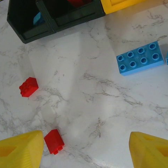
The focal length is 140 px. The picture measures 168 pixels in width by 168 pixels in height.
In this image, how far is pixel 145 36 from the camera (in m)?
0.224

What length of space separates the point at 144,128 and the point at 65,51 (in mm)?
228

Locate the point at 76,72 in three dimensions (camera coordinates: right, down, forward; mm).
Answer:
(-17, -25, 294)

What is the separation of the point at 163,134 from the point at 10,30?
1.796 feet

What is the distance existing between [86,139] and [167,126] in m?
0.140

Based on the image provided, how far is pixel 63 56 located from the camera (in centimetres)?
32.3

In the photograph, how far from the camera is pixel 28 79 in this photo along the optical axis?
0.352 meters

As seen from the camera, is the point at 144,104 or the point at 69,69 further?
the point at 69,69

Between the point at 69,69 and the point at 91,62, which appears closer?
the point at 91,62

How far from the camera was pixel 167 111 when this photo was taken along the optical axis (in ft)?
0.628

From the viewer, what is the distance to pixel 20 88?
1.191 feet

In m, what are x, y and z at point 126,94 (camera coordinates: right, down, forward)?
(0.071, 0.017, 0.227)

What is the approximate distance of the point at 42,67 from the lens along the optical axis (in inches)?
14.20

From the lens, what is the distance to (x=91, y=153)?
0.809 ft

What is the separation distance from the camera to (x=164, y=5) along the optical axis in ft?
0.703

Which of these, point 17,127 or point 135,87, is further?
point 17,127

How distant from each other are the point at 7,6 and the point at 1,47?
16.8 cm
